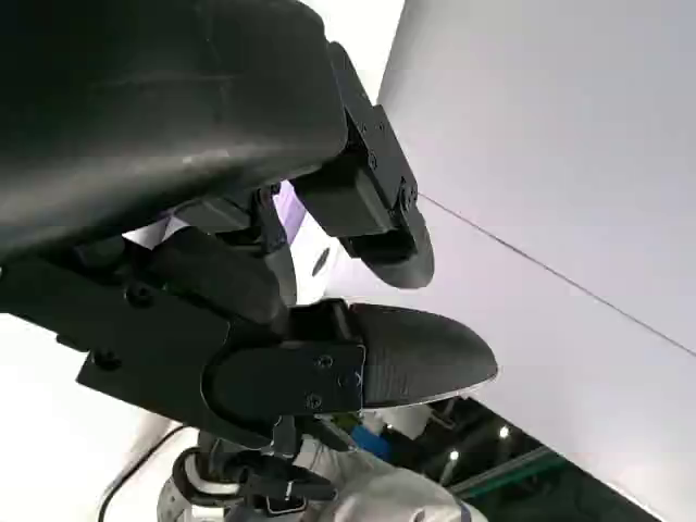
(1) From the camera, how far is the spot at pixel (636, 432), in mm?
Solution: 551
(2) how far is the spot at pixel (646, 383) from the spot at pixel (575, 126) in real life
In mm, please.
Solution: 327
(3) Which one is more distant from the lens: the spot at pixel (24, 365) or the spot at pixel (644, 363)?
Solution: spot at pixel (644, 363)
